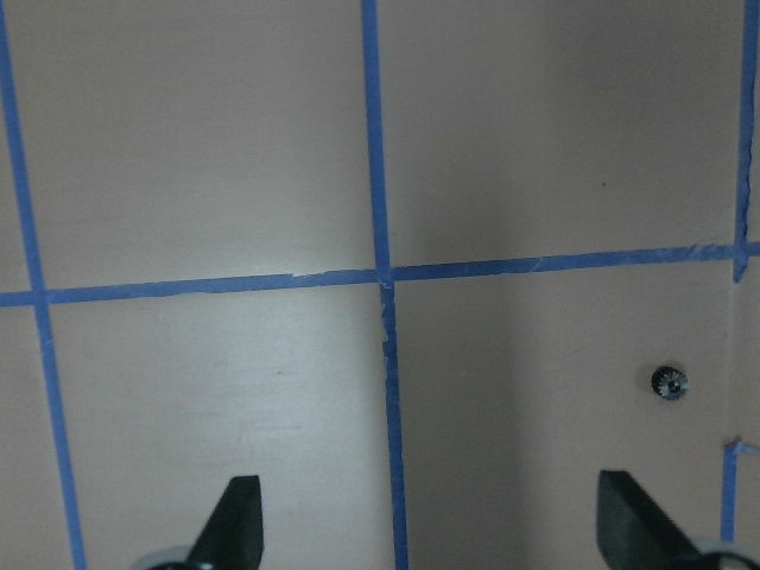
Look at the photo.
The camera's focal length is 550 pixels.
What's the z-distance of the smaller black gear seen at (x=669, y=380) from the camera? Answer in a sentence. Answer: The estimated depth of the smaller black gear seen at (x=669, y=380) from the camera is 15.0 inches.
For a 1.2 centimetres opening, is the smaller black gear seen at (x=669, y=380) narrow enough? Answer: no
